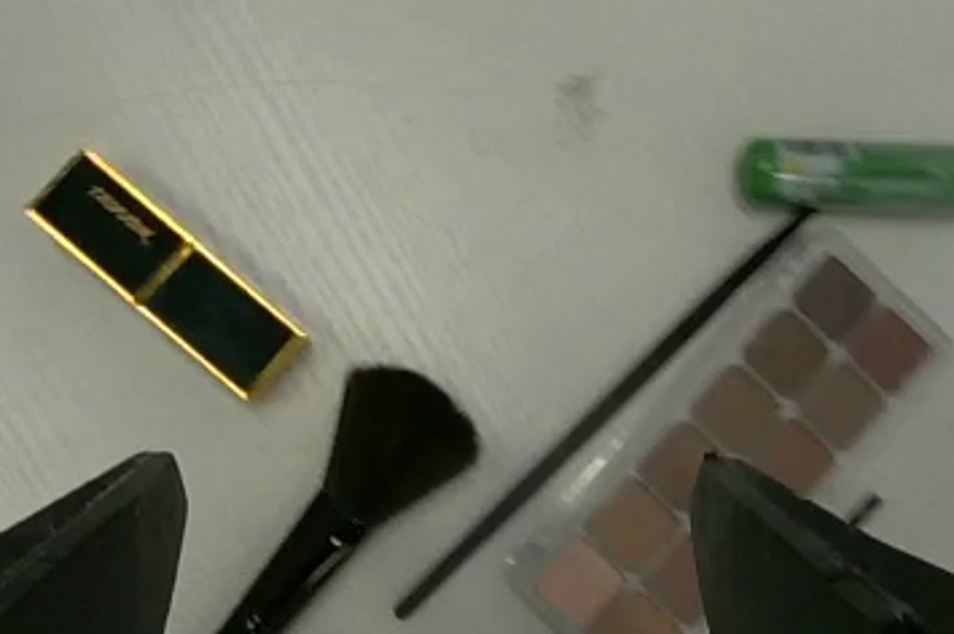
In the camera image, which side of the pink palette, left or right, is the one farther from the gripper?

right

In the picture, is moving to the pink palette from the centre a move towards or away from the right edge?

towards

